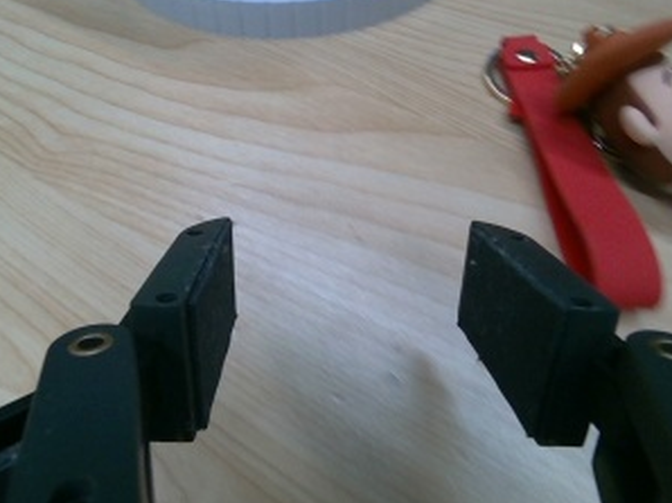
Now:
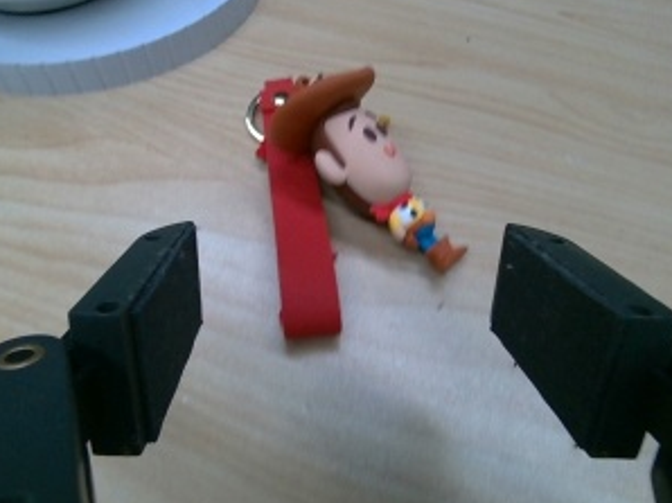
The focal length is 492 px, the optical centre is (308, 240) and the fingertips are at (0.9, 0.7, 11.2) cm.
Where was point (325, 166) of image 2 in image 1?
[637, 123]
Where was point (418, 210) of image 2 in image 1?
out of view
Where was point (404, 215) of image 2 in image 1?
out of view
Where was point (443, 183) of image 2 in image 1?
out of view
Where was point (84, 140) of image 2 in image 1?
[309, 86]
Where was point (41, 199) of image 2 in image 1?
[275, 142]
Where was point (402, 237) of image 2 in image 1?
out of view
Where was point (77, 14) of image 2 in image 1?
out of view
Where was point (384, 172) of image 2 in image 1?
out of view
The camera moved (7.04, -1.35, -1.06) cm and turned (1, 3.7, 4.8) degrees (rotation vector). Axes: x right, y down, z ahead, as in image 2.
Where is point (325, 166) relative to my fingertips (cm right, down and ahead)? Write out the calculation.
In image 1: (637, 123)
Lens distortion: small
Corrected for the turn = (637, 123) rotated by (-1, -3.7, -4.8) degrees = (582, 112)
Disparity in x = 582 − 325 = 257 px
Pixels from centre = 582 − 308 = 274 px
Depth = (focal length × move right − pixels from centre × move ahead) / disparity = (492 × 7.04 − 274 × (-1.06)) / 257 = (3463.68 − (-290.44)) / 257 = 3754.12 / 257 = 14.6 cm
Right of the camera = (x − centre x) × depth / focal length = (325 − 308) × 14.6 / 492 = 0.5 cm
Down from the camera = (y − centre y) × depth / focal length = (166 − 240) × 14.6 / 492 = -2.2 cm
Offset = (right, down, depth) − fingertips = (0.5, -2.2, 14.6) − (0.9, 0.7, 11.2) = (-0.4, -2.9, 3.4) cm
Is that point where the fingertips would close? no
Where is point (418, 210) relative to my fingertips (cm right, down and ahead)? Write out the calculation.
In image 1: out of view, so can't triangulate
Estimated depth ≈ 14.8 cm
Right of the camera = (x − centre x) × depth / focal length = (418 − 308) × 14.8 / 492 = 3.3 cm
Down from the camera = (y − centre y) × depth / focal length = (210 − 240) × 14.8 / 492 = -0.9 cm
Offset = (right, down, depth) − fingertips = (3.3, -0.9, 14.8) − (0.9, 0.7, 11.2) = (2.4, -1.6, 3.6) cm
Is that point where the fingertips would close? no
